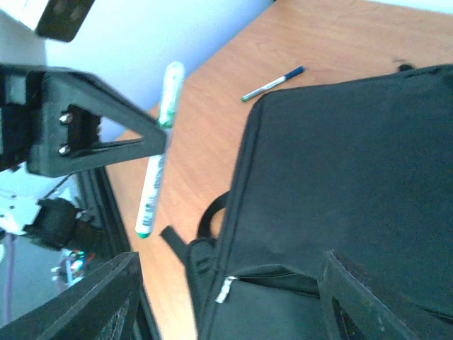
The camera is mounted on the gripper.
The forward distance from the fingertips along the tool axis to the marker @ (175, 72) is 4.7 inches.
Compared with the jaws, the marker @ (175, 72) is off to the left.
To line the gripper up with the marker @ (175, 72) in its own frame, it must move 2.0 inches up.
